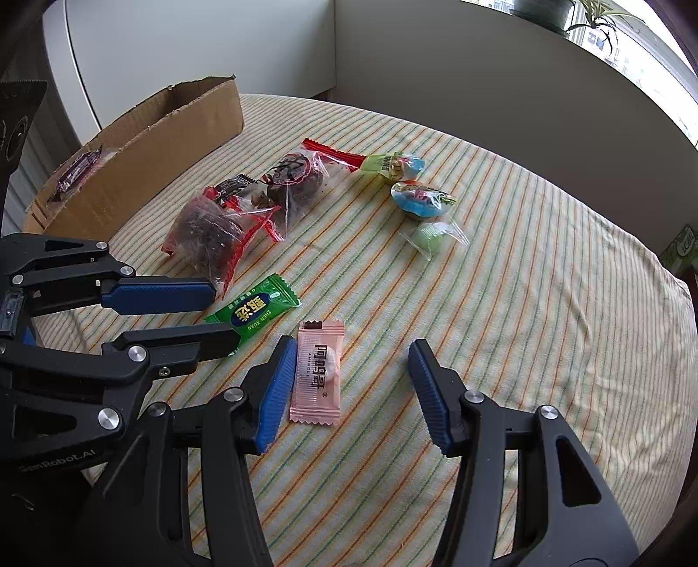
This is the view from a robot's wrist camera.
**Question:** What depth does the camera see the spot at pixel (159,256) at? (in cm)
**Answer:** About 15.3 cm.

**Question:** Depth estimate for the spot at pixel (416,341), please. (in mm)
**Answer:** The spot at pixel (416,341) sits about 114 mm away.

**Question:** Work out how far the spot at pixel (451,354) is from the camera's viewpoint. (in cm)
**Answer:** Estimated at 12.2 cm.

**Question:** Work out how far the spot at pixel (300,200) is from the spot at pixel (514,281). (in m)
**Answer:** That's roughly 0.144 m.

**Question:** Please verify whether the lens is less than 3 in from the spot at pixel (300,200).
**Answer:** no

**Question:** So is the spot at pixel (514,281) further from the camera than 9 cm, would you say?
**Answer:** yes

